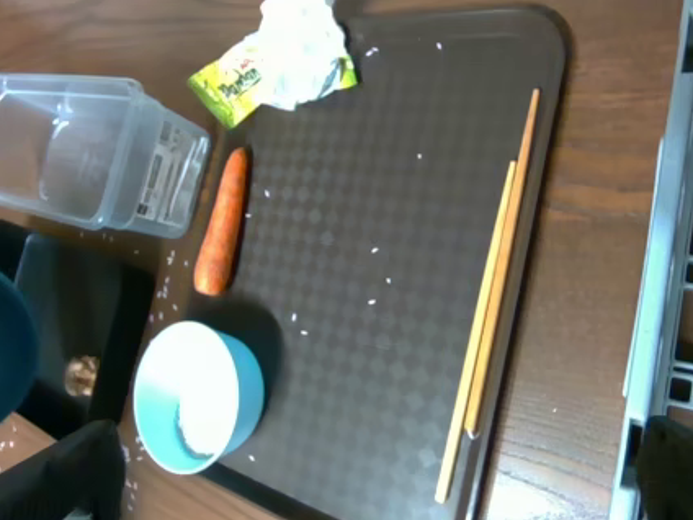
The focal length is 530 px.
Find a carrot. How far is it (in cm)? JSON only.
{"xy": [213, 272], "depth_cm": 46.1}
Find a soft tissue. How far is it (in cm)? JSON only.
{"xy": [285, 66], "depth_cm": 42.8}
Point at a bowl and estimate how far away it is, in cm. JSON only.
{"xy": [198, 368], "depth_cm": 46.0}
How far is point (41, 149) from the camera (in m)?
0.660
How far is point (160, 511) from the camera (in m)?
0.485
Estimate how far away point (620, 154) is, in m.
0.344
